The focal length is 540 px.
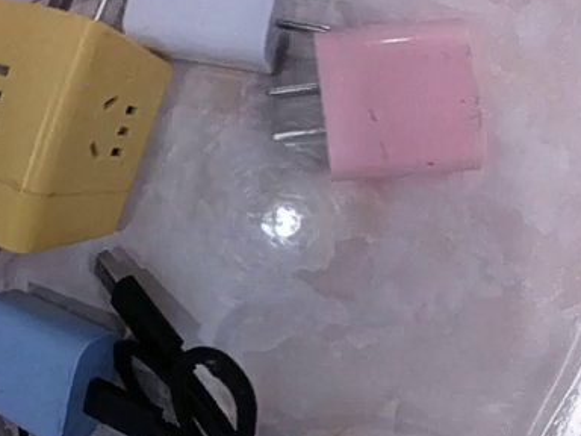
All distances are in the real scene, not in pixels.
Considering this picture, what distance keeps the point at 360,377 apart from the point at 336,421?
0.018 meters

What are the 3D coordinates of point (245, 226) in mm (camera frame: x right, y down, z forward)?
(-14, 3, 168)

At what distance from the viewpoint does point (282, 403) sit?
170 mm

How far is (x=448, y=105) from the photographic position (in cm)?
13.4

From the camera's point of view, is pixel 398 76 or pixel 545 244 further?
pixel 545 244

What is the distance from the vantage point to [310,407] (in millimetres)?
169

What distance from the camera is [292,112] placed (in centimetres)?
16.5

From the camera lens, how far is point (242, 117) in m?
0.166

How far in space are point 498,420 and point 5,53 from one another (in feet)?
0.600

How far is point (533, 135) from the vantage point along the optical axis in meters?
0.157

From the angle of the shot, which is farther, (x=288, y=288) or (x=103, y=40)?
(x=288, y=288)

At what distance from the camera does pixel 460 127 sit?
0.440 feet

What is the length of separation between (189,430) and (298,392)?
0.039 m

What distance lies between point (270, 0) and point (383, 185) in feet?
0.212

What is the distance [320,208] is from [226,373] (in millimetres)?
65

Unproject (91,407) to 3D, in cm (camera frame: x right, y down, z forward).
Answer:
(-6.3, 6.1, 15.5)

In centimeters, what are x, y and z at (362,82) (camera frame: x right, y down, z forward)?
(1.9, -3.5, 13.5)

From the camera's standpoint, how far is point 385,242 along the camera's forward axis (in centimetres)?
16.4

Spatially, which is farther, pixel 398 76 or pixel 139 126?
pixel 139 126

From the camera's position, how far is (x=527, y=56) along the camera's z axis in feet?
0.510

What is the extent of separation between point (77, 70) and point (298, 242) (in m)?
0.085
